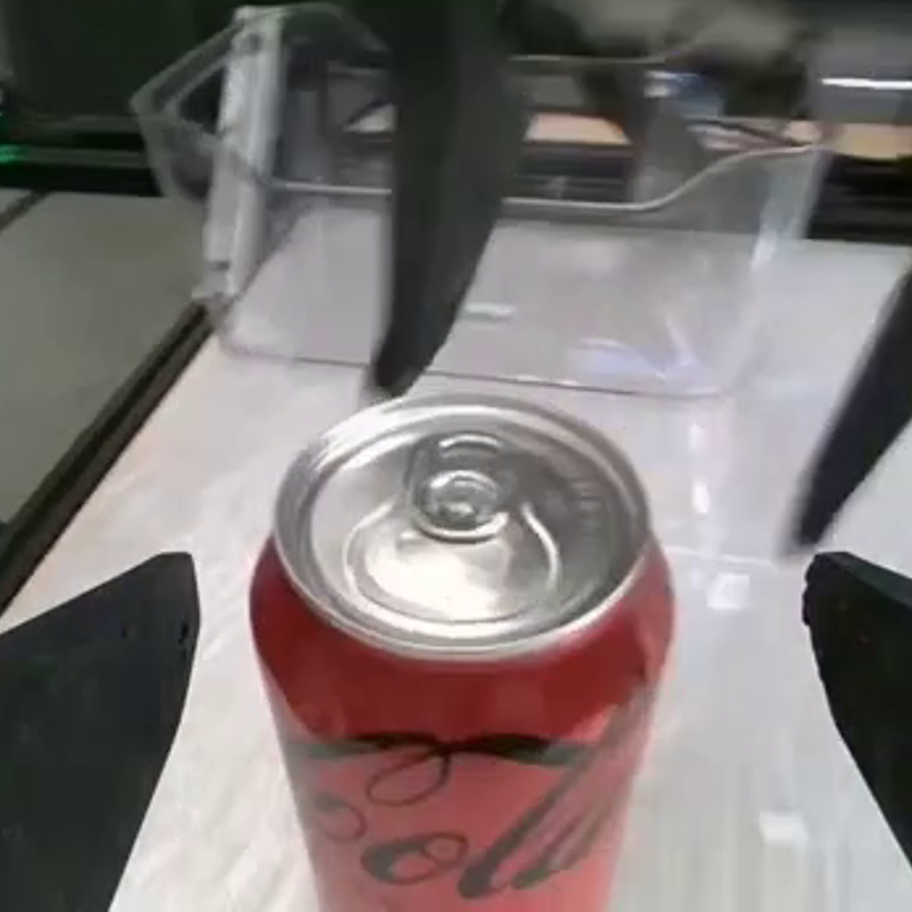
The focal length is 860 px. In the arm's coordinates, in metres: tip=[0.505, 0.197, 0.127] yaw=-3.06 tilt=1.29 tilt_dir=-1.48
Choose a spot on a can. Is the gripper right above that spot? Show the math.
Can: at (466, 621)
Spot straight below the gripper: (508, 589)
Gap right in the image: about -0.006 m
Gap up in the image: about -0.008 m
Image right, in the arm's axes = (cos(yaw), sin(yaw)) = (cos(-3.06), sin(-3.06)) = (-0.997, -0.082)
Image up, in the arm's axes = (-sin(yaw), cos(yaw)) = (0.082, -0.997)
Move = gap right * image right + gap up * image up = -0.006 * (-0.997, -0.082) + (-0.008) * (0.082, -0.997) = (0.005, 0.008) m
New position = tip + move = (0.505, 0.197) + (0.005, 0.008) = (0.510, 0.205) m
Length of the move = sqrt(0.005^2 + 0.008^2) = 0.009 m
Lined up (within 0.02 m)? 0.009 < 0.02, so yes
